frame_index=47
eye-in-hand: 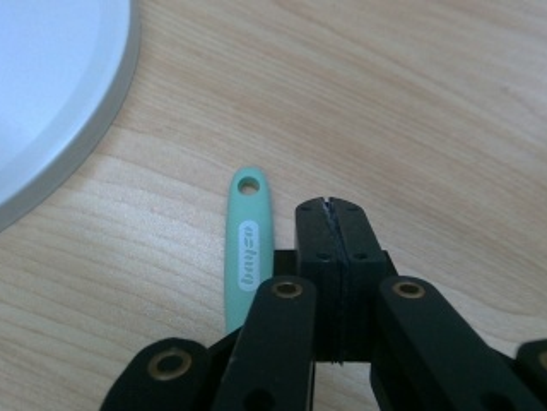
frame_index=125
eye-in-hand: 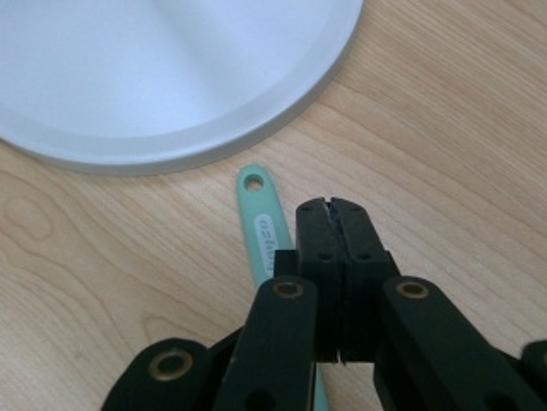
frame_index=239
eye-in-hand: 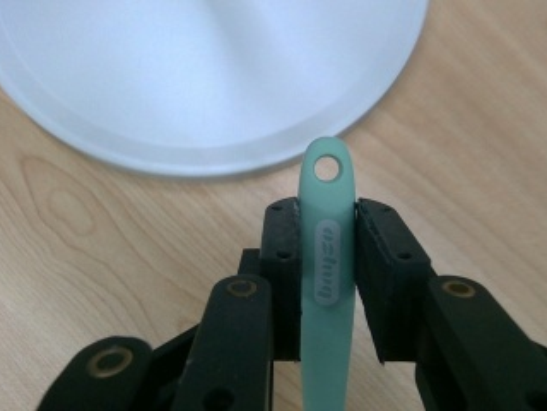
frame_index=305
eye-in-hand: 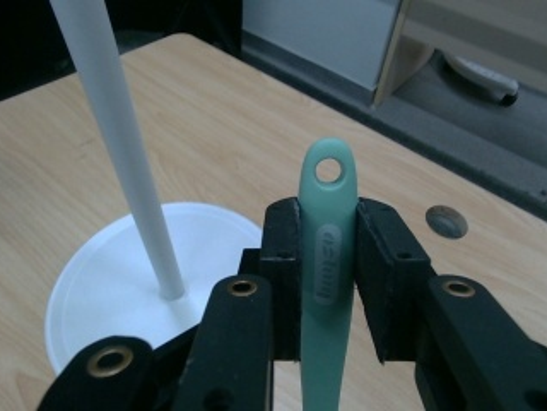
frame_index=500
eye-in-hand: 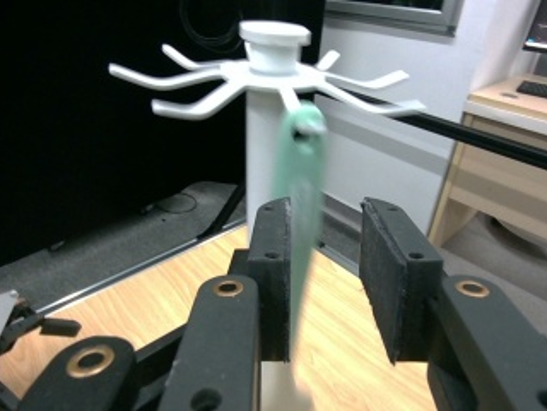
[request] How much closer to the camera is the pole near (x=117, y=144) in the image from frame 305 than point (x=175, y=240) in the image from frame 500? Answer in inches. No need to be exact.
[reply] 59
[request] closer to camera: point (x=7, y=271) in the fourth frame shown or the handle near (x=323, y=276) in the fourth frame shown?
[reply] handle near (x=323, y=276) in the fourth frame shown
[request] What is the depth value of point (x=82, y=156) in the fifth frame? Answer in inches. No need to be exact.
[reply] 54
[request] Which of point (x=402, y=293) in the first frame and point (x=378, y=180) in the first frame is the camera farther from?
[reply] point (x=378, y=180) in the first frame
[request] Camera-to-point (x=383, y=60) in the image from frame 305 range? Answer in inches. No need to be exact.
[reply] 56
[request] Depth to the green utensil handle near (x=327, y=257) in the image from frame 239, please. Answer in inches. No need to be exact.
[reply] 4
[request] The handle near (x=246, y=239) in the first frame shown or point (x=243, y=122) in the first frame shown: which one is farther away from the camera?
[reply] point (x=243, y=122) in the first frame shown
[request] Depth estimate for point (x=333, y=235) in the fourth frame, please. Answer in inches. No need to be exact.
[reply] 4
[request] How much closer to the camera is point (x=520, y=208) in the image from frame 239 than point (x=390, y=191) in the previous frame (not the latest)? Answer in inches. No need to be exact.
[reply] 11
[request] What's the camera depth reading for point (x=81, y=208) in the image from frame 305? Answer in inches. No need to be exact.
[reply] 16
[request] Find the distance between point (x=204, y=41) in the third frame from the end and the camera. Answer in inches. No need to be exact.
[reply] 6
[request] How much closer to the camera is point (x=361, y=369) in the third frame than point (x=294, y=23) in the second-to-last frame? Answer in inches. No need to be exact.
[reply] 56
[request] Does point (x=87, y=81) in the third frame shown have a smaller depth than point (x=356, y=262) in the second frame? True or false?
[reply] False
